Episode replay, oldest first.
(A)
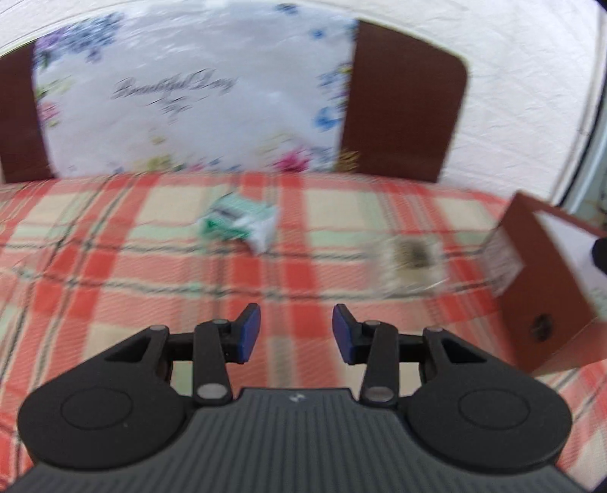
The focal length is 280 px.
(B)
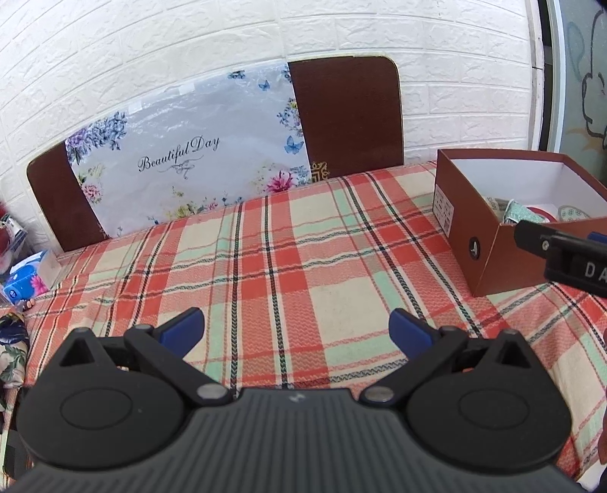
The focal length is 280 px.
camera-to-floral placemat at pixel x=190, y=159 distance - 47.4 cm
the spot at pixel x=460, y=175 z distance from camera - 27.5 cm
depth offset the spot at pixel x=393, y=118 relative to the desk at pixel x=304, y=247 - 10.1 cm
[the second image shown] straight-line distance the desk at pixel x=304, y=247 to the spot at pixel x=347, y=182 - 17.8 cm
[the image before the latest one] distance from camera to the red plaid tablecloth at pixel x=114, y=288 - 20.6 cm
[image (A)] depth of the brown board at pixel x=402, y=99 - 34.7 cm
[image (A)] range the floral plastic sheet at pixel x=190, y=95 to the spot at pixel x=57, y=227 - 23.3 cm
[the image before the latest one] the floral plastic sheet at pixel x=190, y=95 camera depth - 31.0 cm
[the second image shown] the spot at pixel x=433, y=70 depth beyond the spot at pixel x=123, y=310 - 11.5 cm
